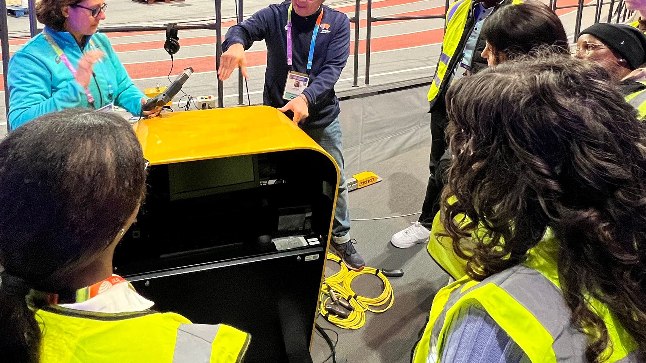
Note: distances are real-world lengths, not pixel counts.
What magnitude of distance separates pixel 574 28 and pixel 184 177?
9.79 meters

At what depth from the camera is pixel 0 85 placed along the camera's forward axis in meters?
4.96

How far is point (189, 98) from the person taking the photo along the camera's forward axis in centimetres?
362

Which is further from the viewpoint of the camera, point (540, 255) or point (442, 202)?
point (442, 202)

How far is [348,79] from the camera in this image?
5552mm

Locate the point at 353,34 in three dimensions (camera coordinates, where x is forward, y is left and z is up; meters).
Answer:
(7.98, -0.48, 2.38)

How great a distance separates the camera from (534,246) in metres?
0.86

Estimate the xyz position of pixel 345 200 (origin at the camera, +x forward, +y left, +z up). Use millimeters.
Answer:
(2755, -116, -98)

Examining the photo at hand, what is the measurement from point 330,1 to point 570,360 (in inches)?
416

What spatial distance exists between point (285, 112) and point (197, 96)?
247 centimetres

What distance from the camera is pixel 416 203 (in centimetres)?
361

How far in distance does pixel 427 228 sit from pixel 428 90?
8.63 ft

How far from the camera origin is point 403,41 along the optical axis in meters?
7.97

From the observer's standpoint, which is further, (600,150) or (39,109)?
(39,109)

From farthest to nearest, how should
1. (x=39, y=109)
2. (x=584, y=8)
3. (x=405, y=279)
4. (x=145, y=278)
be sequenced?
(x=584, y=8) → (x=405, y=279) → (x=39, y=109) → (x=145, y=278)

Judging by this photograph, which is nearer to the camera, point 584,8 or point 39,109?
point 39,109

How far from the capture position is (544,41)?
1889mm

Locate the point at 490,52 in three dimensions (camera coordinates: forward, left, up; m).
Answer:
(1.95, -0.64, 0.50)

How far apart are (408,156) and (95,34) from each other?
278 cm

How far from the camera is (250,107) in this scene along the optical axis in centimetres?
197

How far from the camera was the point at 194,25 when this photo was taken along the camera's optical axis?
12.5 feet

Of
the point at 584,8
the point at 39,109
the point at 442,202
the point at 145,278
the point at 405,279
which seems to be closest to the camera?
the point at 442,202

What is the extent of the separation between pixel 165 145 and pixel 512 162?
110cm
